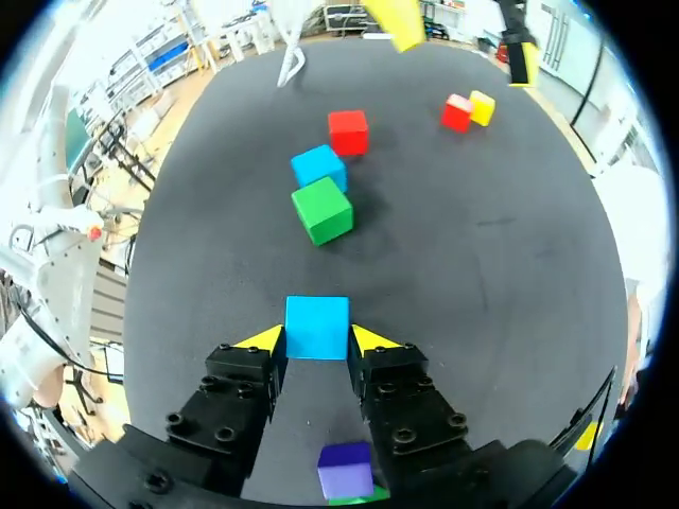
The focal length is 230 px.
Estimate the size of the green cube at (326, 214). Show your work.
Physical size: about 3.9 cm
Endpoints: (311, 183), (337, 235)
Apparent size = sqrt((337 - 311)^2 + (235 - 183)^2) = 58 px
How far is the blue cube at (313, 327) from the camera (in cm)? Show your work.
Physical size: about 3.0 cm
Endpoints: (284, 327), (348, 329)
Apparent size = sqrt((348 - 284)^2 + (329 - 327)^2) = 64 px
Depth = focal length * physical size / apparent size = 230 * 3.0 / 64 = 10.8 cm
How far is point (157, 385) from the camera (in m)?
0.127
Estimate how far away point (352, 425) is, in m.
0.108
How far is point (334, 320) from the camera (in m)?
0.099
